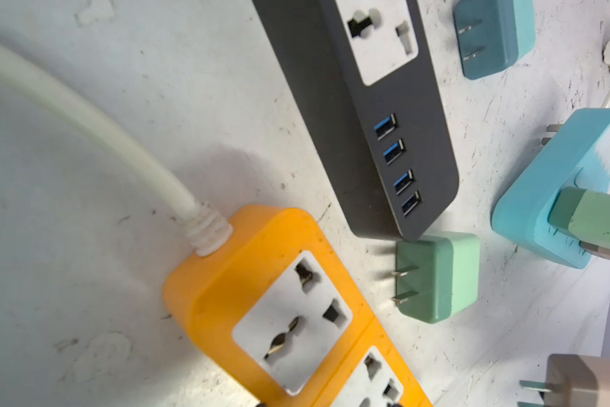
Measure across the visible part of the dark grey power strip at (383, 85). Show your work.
Physical span ≈ 5.6 cm
Edges: (304, 120), (432, 65)
Span in the image = sqrt((432 - 304)^2 + (120 - 65)^2) = 139 px
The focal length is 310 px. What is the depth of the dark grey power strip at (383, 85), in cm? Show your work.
Depth = focal length * physical span / span in the image = 310 * 5.6 / 139 = 12.5 cm
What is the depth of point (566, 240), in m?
0.249
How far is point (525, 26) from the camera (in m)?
0.181
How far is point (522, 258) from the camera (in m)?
0.279
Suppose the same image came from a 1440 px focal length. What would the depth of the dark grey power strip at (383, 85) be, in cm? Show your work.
Depth = focal length * physical span / span in the image = 1440 * 5.6 / 139 = 58.0 cm
